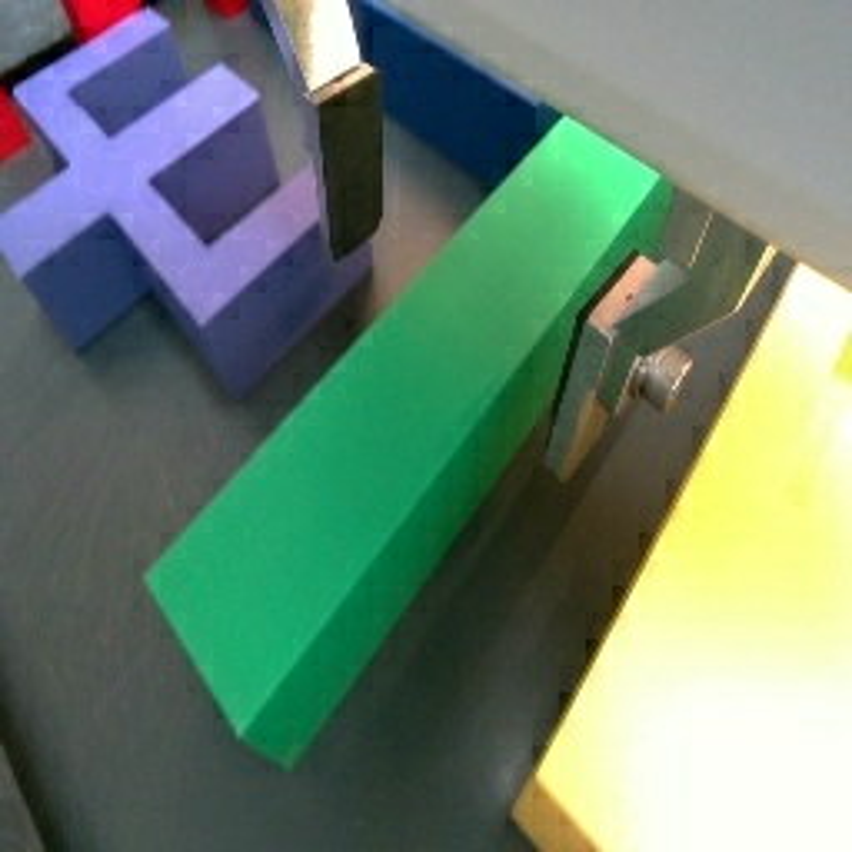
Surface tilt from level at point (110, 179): 0°
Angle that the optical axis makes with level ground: 56°
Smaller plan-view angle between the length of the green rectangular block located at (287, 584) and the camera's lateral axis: 48°
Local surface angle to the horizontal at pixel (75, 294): 90°
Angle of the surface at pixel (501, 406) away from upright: 2°
